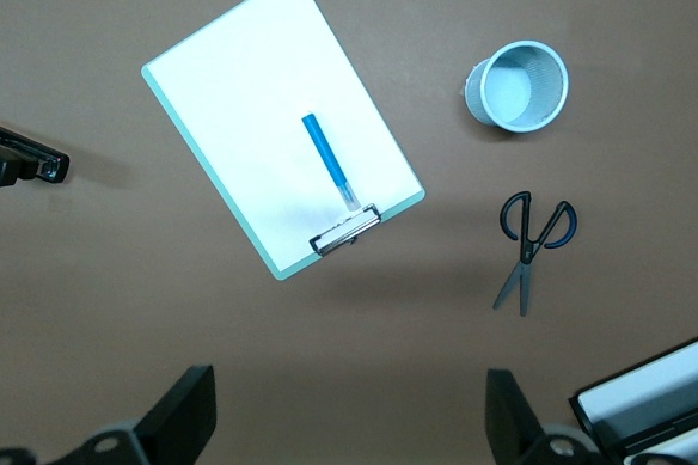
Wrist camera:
> How far are the pincers' tips from the blue marker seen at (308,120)?
about 43.0 cm
